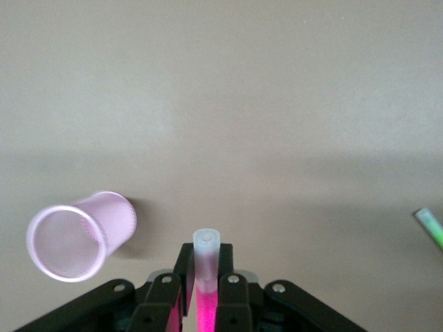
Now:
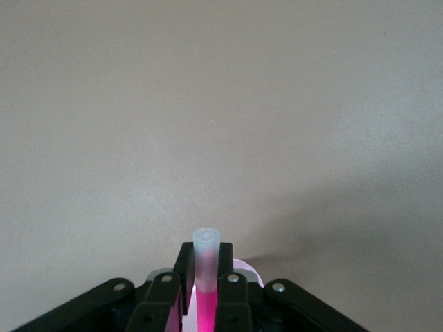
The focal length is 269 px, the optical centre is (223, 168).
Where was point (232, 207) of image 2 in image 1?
[130, 153]
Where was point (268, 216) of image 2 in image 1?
[156, 169]
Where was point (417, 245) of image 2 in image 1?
[259, 225]
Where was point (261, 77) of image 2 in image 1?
[186, 48]
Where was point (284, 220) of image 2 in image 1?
[167, 177]
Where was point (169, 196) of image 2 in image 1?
[81, 127]
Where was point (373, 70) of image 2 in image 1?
[282, 76]
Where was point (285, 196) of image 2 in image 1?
[174, 158]
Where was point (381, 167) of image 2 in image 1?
[256, 159]
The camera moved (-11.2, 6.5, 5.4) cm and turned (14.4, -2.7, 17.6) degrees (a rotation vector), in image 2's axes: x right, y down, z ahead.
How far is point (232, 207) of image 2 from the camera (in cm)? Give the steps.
In image 1: (130, 153)
Lens distortion: small
Corrected for the turn = (130, 153) rotated by (-14.4, 2.7, -17.6) degrees = (152, 248)
Shift in x = 152 - 232 = -80 px
Pixels from centre = 152 - 223 = -71 px
Depth = (focal length * move right - pixels from centre * move ahead) / shift = (269 * (-11.2) - (-71) * 5.4) / (-80) = (-3012.8 - (-383.4)) / (-80) = -2629.4 / (-80) = 32.9 cm
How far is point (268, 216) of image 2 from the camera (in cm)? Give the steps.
In image 1: (156, 169)
Lens distortion: small
Corrected for the turn = (156, 169) rotated by (-14.4, 2.7, -17.6) degrees = (181, 256)
Shift in x = 181 - 268 = -87 px
Pixels from centre = 181 - 223 = -42 px
Depth = (focal length * move right - pixels from centre * move ahead) / shift = (269 * (-11.2) - (-42) * 5.4) / (-87) = (-3012.8 - (-226.8)) / (-87) = -2786 / (-87) = 32.0 cm
